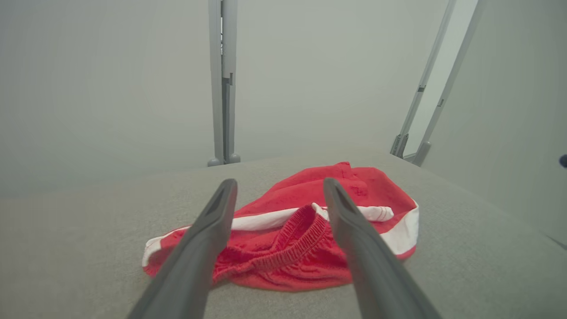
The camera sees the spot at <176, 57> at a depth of 0.505 meters.
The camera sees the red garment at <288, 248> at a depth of 0.206 meters.
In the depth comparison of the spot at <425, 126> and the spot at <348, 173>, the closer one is the spot at <348, 173>.
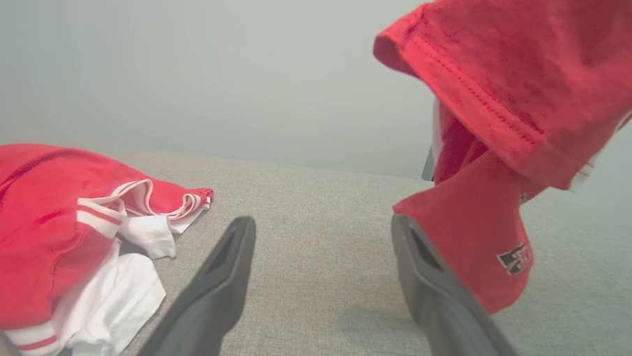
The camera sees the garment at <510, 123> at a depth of 0.143 meters.
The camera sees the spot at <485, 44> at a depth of 0.143 meters.
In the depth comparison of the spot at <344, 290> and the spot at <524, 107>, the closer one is the spot at <524, 107>.
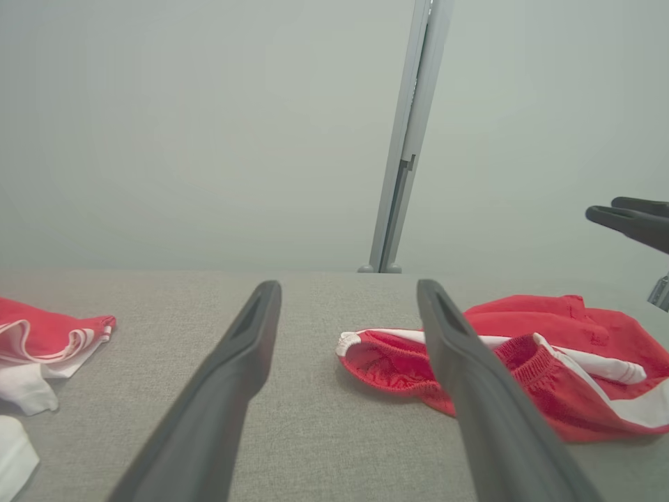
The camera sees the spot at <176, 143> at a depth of 0.592 meters.
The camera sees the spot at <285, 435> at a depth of 0.246 meters.
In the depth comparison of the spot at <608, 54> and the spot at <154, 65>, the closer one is the spot at <154, 65>.
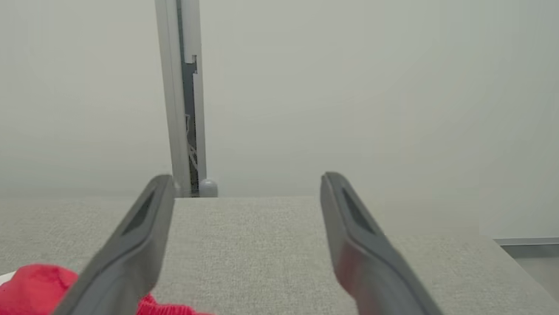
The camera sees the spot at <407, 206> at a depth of 0.483 meters.
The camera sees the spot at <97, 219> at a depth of 0.427 meters.
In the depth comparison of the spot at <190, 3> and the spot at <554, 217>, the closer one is the spot at <190, 3>.
